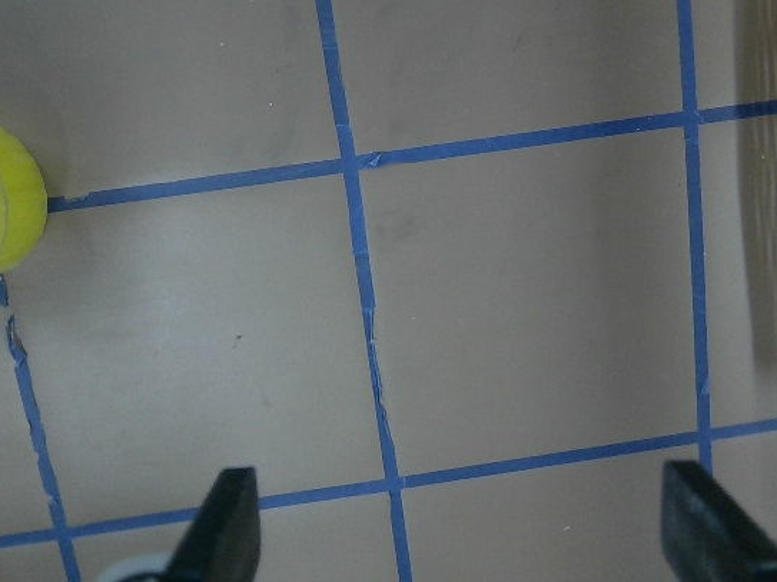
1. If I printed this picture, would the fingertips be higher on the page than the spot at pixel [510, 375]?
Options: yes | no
no
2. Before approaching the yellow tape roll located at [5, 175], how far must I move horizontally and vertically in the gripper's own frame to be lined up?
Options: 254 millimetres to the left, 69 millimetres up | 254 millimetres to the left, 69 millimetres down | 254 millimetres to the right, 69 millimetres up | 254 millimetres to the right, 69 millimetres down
254 millimetres to the left, 69 millimetres up
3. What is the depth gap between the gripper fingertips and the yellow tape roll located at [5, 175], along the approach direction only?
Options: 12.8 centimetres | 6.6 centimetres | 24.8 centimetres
24.8 centimetres
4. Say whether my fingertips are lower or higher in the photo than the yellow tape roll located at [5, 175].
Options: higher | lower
lower
